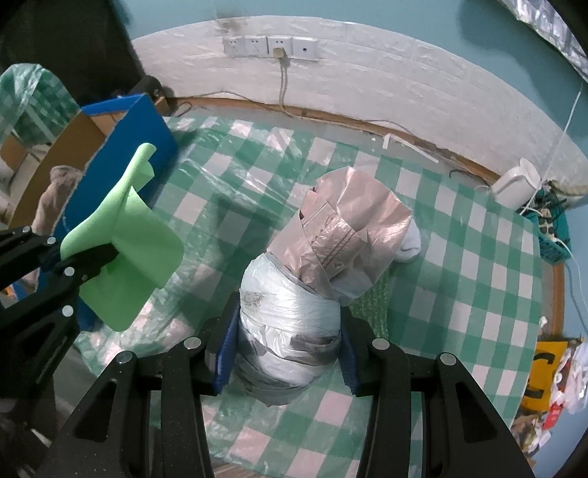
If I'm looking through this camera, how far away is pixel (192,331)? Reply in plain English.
Looks like 21.8 cm.

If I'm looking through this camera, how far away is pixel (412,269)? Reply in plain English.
Looks like 24.6 cm.

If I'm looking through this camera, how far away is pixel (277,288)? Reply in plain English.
Looks like 8.7 cm.

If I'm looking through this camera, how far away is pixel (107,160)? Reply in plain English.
Looks like 19.0 cm.

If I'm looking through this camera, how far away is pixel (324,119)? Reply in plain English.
Looks like 81.7 cm.

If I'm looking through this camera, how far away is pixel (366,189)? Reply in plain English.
Looks like 8.5 cm.

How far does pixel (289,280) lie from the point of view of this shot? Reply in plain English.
Maybe 8.6 cm.

